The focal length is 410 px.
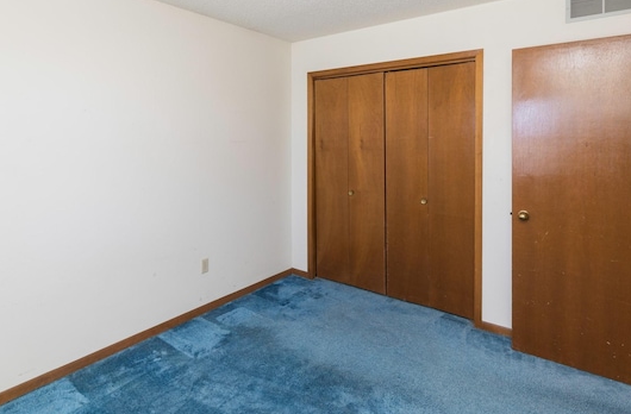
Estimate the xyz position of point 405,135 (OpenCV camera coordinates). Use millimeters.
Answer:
(742, -597, 3504)

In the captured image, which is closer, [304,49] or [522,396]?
[522,396]

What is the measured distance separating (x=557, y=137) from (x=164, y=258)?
108 inches

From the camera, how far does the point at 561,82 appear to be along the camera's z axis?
2.57 metres

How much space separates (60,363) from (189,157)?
63.9 inches

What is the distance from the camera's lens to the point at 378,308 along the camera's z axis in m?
3.51

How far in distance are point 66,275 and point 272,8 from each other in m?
2.27

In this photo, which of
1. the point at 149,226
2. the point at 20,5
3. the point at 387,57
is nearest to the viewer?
the point at 20,5

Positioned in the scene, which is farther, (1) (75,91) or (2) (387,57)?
(2) (387,57)

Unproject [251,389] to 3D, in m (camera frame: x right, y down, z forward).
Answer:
(-0.36, 1.03, 2.30)

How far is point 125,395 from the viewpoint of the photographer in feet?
7.26

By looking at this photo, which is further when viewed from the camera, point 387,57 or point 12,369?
point 387,57

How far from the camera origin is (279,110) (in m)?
4.03

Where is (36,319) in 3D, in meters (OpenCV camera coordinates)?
(-1.60, 0.64, 2.27)

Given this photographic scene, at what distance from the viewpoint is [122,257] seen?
272cm

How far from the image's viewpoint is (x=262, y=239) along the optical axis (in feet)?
12.9

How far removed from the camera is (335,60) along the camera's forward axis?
382cm

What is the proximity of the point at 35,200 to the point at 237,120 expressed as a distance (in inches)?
68.1

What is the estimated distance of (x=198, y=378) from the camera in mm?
2395

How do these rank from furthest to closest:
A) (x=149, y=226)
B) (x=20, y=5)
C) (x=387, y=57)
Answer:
(x=387, y=57)
(x=149, y=226)
(x=20, y=5)

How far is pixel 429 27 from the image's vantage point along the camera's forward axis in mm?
3263

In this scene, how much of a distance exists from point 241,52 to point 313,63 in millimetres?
758

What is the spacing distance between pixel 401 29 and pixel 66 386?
3432 mm
